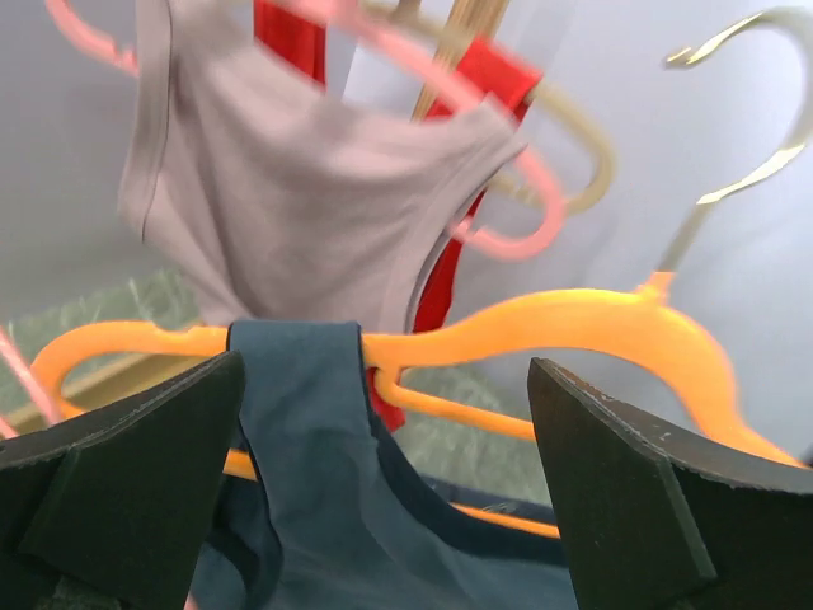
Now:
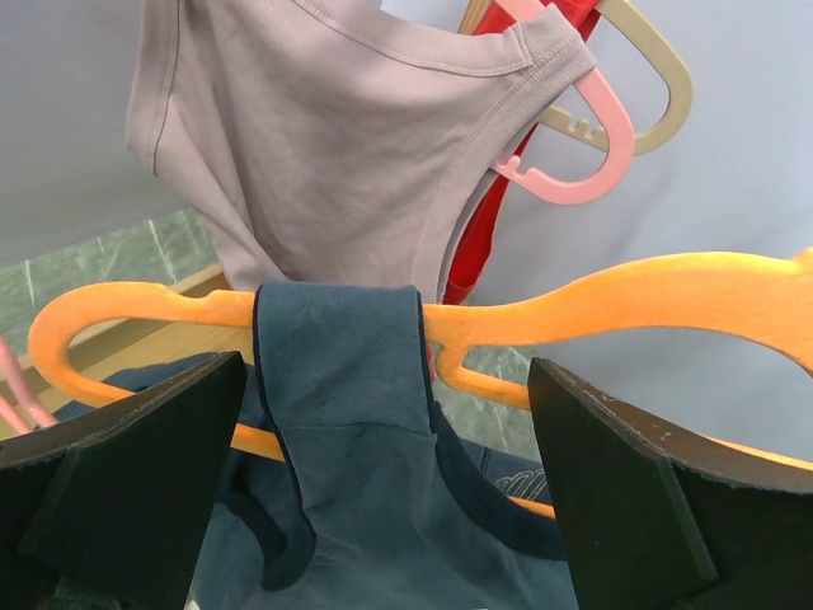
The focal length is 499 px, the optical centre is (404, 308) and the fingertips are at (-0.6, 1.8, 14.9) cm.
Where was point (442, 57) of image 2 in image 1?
[397, 142]
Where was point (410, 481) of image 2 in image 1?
[359, 483]
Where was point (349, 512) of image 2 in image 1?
[310, 519]
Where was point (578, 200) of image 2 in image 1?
[521, 256]
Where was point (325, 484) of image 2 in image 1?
[289, 493]
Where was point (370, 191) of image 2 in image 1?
[340, 252]
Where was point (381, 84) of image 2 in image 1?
[347, 163]
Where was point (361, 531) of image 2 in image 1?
[322, 538]
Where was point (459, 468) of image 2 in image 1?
[400, 472]
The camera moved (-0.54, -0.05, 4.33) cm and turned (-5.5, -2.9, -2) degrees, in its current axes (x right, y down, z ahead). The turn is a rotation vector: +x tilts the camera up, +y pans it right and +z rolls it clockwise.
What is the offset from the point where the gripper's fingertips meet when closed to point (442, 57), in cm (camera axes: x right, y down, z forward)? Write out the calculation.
Same point in image 1: (397, 142)
Lens distortion: small
Corrected for the turn = (397, 142) rotated by (5.5, 2.9, 2) degrees = (429, 87)
Parallax in y = 87 - 57 = 30 px
Pixels from centre = 87 - 308 = -221 px
Depth = (focal length × move down - pixels from centre × move ahead) / parallax = (499 × (-0.05) - (-221) × 4.33) / 30 = (-24.95 - (-956.93)) / 30 = 931.98 / 30 = 31.1 cm
Right of the camera = (x - centre x) × depth / focal length = (442 - 404) × 31.1 / 499 = 2.4 cm
Down from the camera = (y - centre y) × depth / focal length = (57 - 308) × 31.1 / 499 = -15.6 cm
From the fingertips = (right, down, depth) - fingertips = (2.4, -15.6, 31.1) - (-0.6, 1.8, 14.9) = (3.0, -17.4, 16.2) cm
Between the fingers? no
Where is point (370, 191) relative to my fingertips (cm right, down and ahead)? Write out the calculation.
Same point in image 1: (340, 252)
Lens distortion: small, but the parallax is too slight for a reliable depth
Estimated depth ≈ 38.3 cm
Right of the camera = (x - centre x) × depth / focal length = (370 - 404) × 38.3 / 499 = -2.6 cm
Down from the camera = (y - centre y) × depth / focal length = (191 - 308) × 38.3 / 499 = -9.0 cm
From the fingertips = (right, down, depth) - fingertips = (-2.6, -9.0, 38.3) - (-0.6, 1.8, 14.9) = (-2.0, -10.8, 23.4) cm
Between the fingers? no
